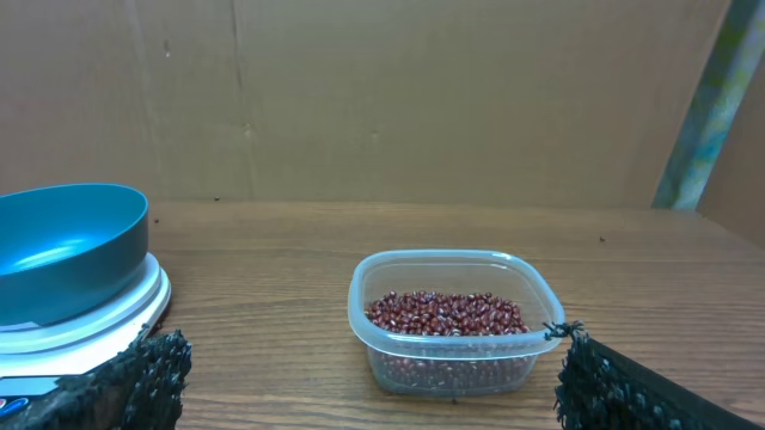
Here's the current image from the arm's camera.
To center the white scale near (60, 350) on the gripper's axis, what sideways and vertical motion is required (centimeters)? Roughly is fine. Left by 25 cm; down by 15 cm
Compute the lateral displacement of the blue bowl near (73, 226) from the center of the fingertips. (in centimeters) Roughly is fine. Left by 32 cm
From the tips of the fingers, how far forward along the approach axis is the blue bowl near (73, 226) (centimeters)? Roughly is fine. 28 cm
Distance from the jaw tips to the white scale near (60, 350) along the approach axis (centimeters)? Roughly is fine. 15 cm
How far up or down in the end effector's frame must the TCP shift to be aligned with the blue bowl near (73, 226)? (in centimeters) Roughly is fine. Down by 11 cm
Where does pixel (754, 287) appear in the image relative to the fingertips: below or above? Above
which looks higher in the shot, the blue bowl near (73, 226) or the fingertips The blue bowl near (73, 226)
